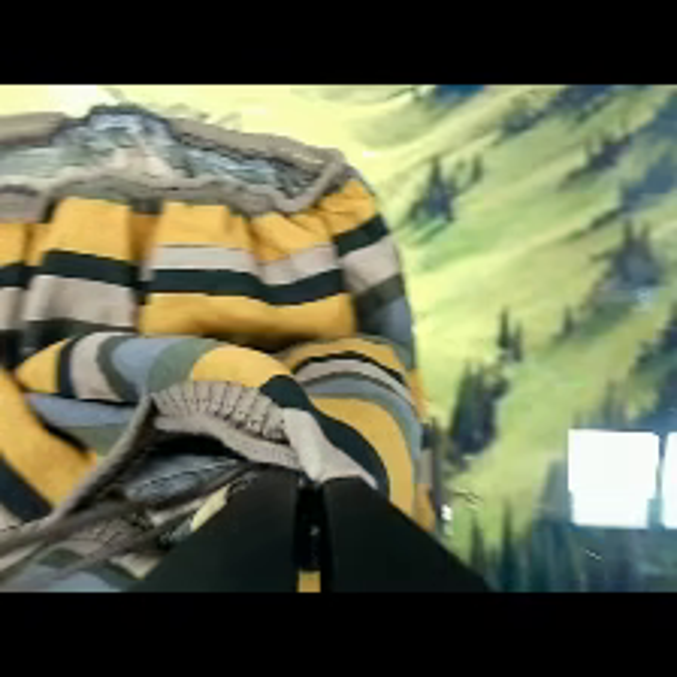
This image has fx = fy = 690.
- Guess how far the surface at (376, 164) is from the lens. [meters]
- 0.429 meters
- I need to know if the surface at (494, 149) is closer than 0.2 meters to the camera. (Y/N)
- N
- How far back from the lens is the surface at (294, 116), in meters?
- 0.427 meters
- Could you estimate how far the surface at (37, 164) is from the camera, in meters?
- 0.394 meters
- Guess how far the surface at (98, 155) is from the lens. [meters]
- 0.393 meters
- In this picture, how far from the camera is the surface at (358, 333), in meters?
- 0.394 meters
